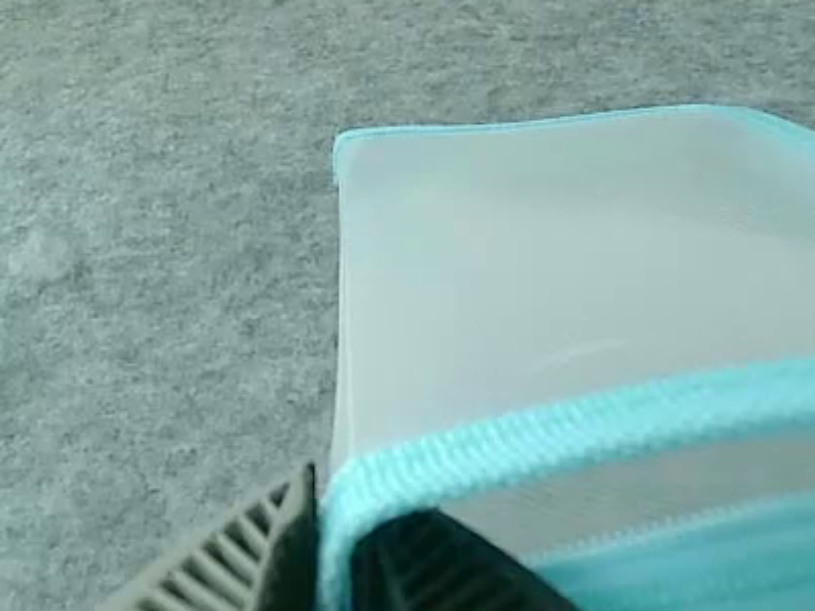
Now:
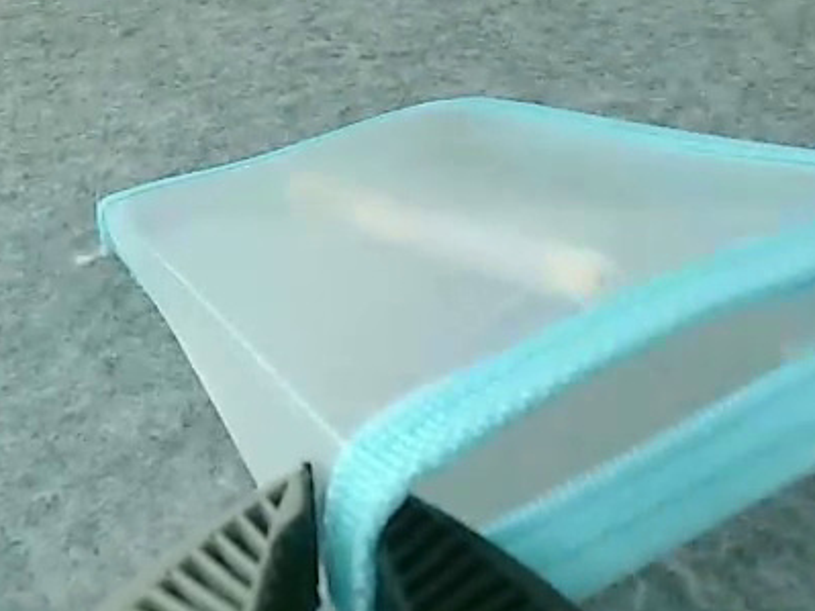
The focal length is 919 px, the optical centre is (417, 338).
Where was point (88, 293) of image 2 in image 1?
[231, 254]
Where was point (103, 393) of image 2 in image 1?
[242, 353]
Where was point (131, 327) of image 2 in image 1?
[272, 292]
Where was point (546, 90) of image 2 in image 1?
[705, 84]
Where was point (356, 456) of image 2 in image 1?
moved
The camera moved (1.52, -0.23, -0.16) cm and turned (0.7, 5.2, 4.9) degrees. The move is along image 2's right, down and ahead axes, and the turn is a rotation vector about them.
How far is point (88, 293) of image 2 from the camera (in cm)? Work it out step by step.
In image 1: (231, 254)
Lens distortion: small
Without the rotation = (231, 254) rotated by (-0.7, -5.2, -4.9) degrees = (136, 284)
Disparity in x = 136 - 88 = 48 px
Pixels from centre = 136 - 417 = -281 px
Depth = (focal length × move right - pixels from centre × move ahead) / disparity = (919 × 1.52 - (-281) × (-0.16)) / 48 = (1396.88 - 44.96) / 48 = 1351.92 / 48 = 28.2 cm
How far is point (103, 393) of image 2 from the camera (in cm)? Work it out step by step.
In image 1: (242, 353)
Lens distortion: small
Without the rotation = (242, 353) rotated by (-0.7, -5.2, -4.9) degrees = (156, 384)
Disparity in x = 156 - 103 = 53 px
Pixels from centre = 156 - 417 = -261 px
Depth = (focal length × move right - pixels from centre × move ahead) / disparity = (919 × 1.52 - (-261) × (-0.16)) / 53 = (1396.88 - 41.76) / 53 = 1355.12 / 53 = 25.6 cm
